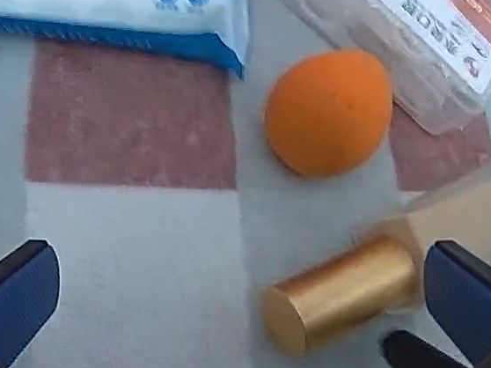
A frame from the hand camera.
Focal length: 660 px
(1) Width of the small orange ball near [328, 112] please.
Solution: Approx. 4.1 cm
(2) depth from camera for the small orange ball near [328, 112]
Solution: Approx. 20.1 cm
